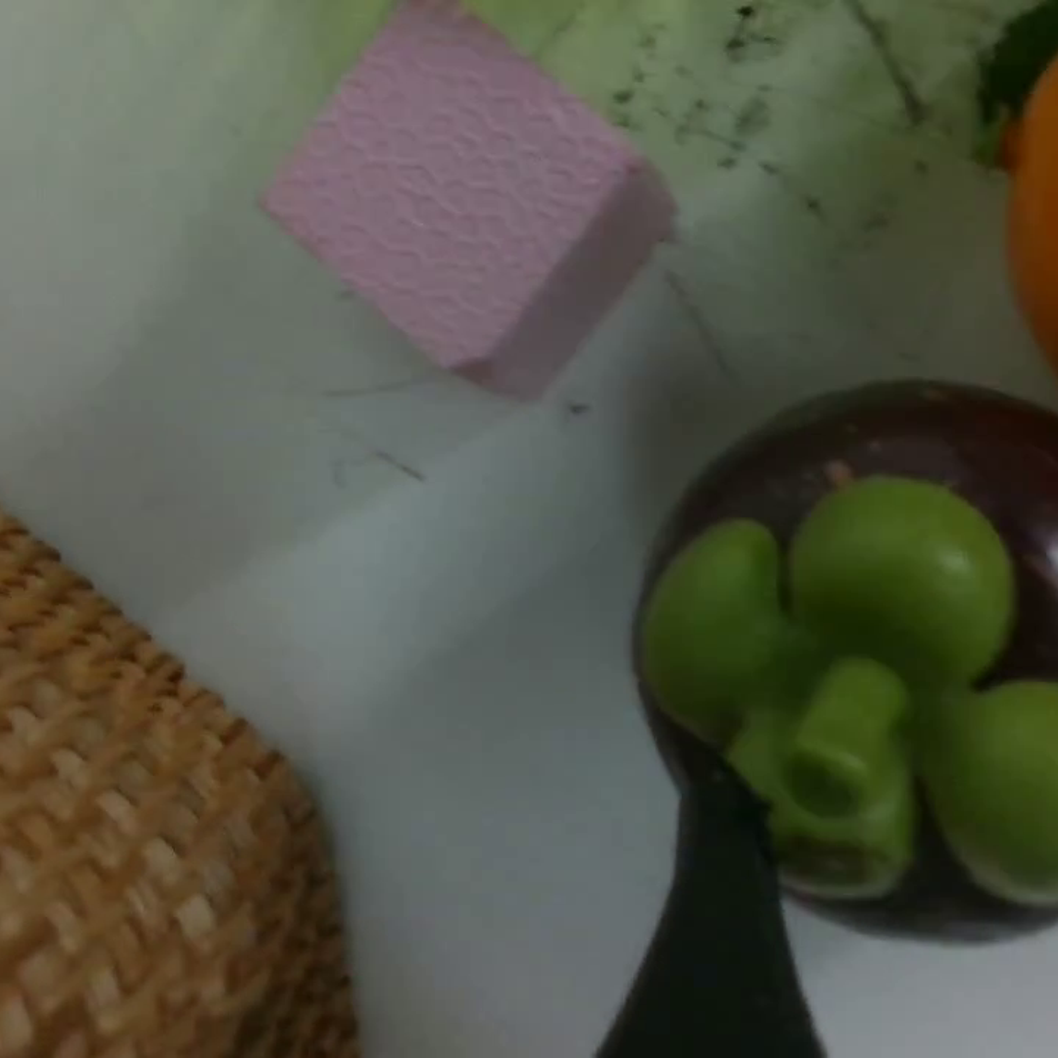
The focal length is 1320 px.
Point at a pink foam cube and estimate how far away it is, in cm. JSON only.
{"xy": [465, 188], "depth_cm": 14.4}
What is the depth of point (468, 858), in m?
0.183
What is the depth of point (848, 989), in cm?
17.0
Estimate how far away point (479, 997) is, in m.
0.183
